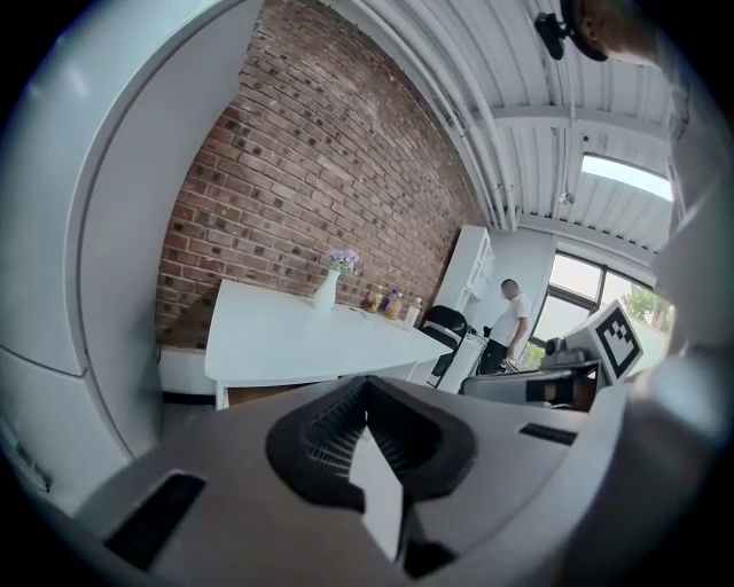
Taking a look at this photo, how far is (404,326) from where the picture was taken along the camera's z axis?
1.204m

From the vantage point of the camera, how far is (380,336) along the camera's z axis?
80.5cm

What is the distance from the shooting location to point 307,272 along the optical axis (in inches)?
35.67

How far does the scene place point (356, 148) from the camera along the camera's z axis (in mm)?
813

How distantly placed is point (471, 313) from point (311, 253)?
8.699 ft

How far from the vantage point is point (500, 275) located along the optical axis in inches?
95.06

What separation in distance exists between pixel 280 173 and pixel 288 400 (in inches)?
35.71

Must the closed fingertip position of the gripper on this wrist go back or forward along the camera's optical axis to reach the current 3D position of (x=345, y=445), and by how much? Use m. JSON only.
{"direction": "back", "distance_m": 0.032}

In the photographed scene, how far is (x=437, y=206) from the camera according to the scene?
4.719 feet

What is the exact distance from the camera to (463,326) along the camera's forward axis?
148.4 cm

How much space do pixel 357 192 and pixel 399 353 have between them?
0.891m

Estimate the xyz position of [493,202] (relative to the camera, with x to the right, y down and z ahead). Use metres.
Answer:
(1.785, -1.292, 1.962)

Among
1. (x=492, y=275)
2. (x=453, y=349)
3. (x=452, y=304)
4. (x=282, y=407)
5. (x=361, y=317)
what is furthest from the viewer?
(x=492, y=275)

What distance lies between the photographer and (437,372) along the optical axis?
1.488 m

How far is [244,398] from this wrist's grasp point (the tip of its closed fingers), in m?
0.470

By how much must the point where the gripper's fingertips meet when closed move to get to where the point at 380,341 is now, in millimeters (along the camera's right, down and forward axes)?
(50, 156, 639)

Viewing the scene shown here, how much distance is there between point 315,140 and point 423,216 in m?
1.003

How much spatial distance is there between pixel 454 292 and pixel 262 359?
1.779m

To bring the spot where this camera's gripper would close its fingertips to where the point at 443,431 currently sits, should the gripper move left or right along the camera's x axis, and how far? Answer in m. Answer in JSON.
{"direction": "right", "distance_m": 0.018}

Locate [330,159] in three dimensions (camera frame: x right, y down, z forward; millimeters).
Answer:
(-188, -695, 759)

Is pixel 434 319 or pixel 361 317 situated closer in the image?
pixel 361 317

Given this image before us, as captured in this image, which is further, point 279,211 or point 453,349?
point 453,349

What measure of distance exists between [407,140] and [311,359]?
146.8cm

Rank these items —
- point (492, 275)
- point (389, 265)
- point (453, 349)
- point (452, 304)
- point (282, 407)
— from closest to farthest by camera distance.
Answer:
point (282, 407), point (389, 265), point (453, 349), point (452, 304), point (492, 275)

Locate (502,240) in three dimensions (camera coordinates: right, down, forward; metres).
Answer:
(2.327, -0.921, 2.464)

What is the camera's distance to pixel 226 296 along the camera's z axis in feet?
1.692

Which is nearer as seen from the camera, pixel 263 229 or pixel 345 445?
pixel 345 445
